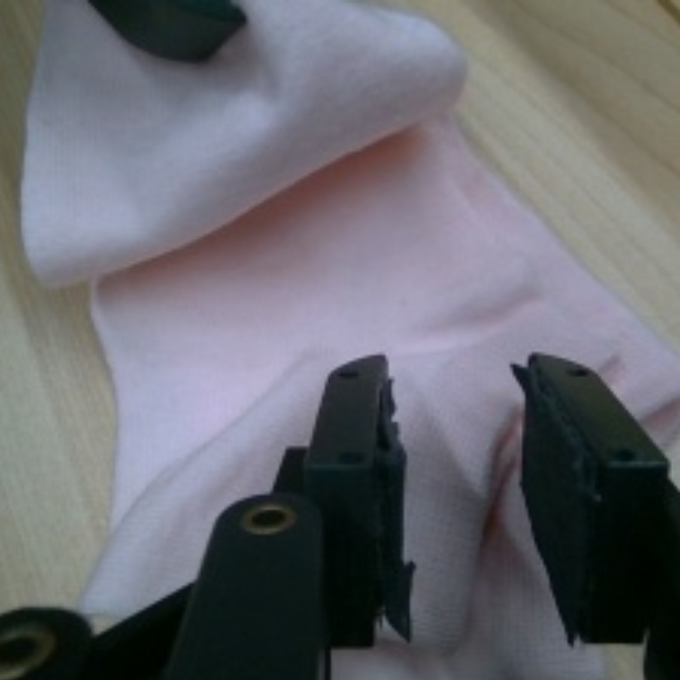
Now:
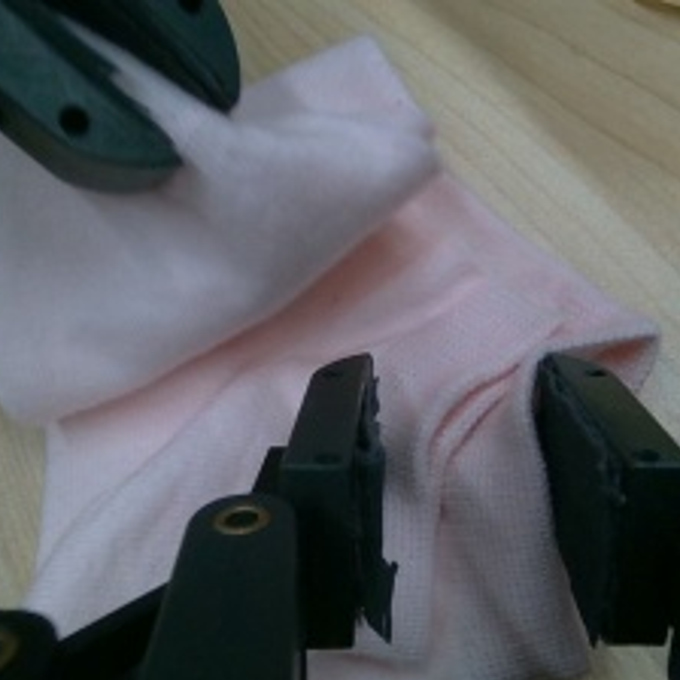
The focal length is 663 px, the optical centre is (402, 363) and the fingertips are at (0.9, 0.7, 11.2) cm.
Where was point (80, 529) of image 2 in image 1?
[150, 500]
